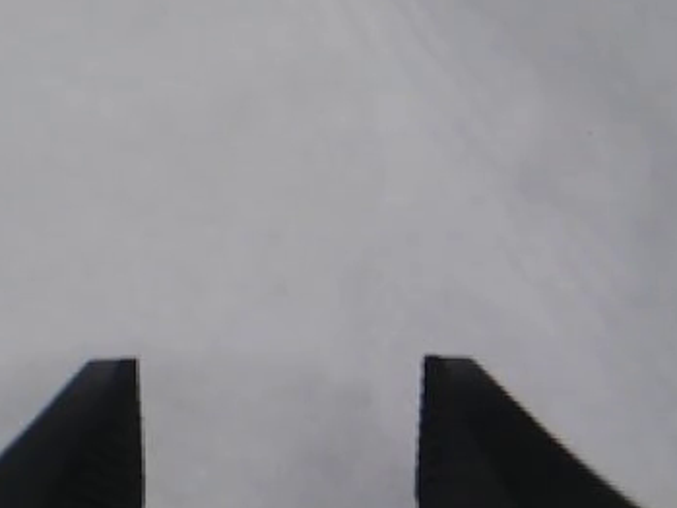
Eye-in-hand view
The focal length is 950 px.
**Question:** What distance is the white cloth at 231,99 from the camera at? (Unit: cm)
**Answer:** 25.6 cm, roughly.

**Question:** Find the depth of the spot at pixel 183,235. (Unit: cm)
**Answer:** I'd estimate 23.2 cm.

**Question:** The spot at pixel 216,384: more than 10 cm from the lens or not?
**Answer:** Yes.

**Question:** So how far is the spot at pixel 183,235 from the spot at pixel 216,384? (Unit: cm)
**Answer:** It comes to 4.0 cm.

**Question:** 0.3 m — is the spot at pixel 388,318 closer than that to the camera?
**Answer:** Yes.

